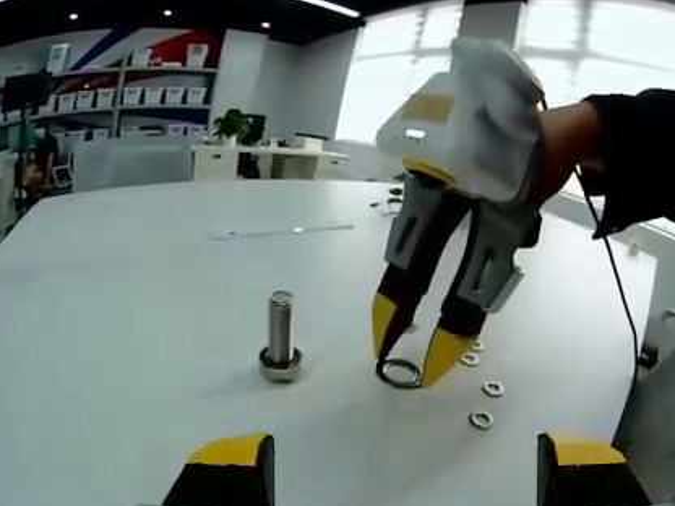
Question: What's the depth of the spot at pixel (276,150) in this frame? Reply in plain English.
Answer: Around 120.0 inches.

Question: what is distance of the spot at pixel (296,102) to the camera
Reply in plain English.
Answer: Looks like 205.6 inches.

Question: How far is the spot at pixel (541,190) from where the picture was taken? Reply in plain English.
Answer: It's 6.8 inches away.

Question: Measured from the camera, is the spot at pixel (513,80) farther than the spot at pixel (437,2)? Return a boolean.
Answer: False

Question: What's the length of the vector from the spot at pixel (296,102) to the spot at pixel (513,80)? Reply in plain English.
Answer: I'd say 223.8 inches.

Question: For this image, determine the depth of the spot at pixel (294,274). Reply in plain English.
Answer: I'd say 17.7 inches.

Question: Estimate depth: the spot at pixel (184,355). Reply in plain English.
Answer: It's 10.3 inches away.

